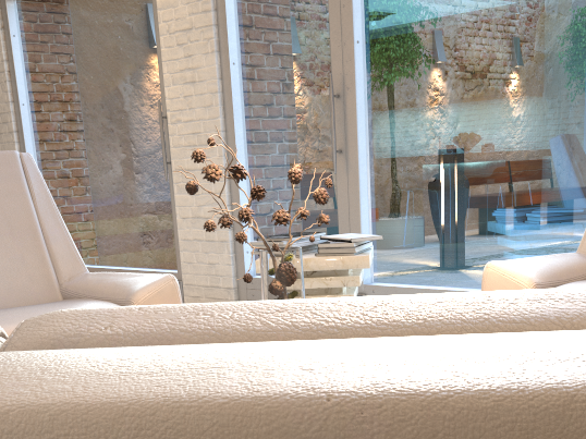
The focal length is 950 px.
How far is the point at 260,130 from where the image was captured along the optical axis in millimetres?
5983

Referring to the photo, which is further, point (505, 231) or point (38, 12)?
point (38, 12)

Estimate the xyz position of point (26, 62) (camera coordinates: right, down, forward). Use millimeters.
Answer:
(-2045, -1157, 7868)

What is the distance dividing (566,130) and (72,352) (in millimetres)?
4006

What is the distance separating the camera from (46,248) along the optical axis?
3875 mm

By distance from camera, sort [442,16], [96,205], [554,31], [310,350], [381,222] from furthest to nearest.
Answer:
[96,205]
[381,222]
[442,16]
[554,31]
[310,350]

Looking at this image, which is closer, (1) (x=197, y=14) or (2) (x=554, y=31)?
(2) (x=554, y=31)

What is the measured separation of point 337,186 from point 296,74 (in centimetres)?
71

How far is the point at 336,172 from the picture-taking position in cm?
539

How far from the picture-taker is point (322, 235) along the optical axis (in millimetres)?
4544

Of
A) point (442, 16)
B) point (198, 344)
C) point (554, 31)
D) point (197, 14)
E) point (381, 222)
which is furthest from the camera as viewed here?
point (197, 14)

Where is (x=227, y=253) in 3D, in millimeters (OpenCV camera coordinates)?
(-418, 217, 6162)

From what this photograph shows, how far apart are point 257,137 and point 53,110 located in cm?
232

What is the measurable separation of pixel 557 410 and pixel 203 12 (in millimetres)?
5730

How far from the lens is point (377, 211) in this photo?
211 inches

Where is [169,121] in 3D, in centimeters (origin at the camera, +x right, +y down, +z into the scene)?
(-79, -60, 647)

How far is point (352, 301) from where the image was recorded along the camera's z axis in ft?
2.95

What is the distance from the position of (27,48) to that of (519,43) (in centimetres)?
443

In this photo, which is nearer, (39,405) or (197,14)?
(39,405)

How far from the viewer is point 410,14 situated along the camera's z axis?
5.11 meters

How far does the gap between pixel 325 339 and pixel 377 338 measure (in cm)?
8

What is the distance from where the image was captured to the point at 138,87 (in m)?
6.84

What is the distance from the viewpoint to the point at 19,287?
3801 mm
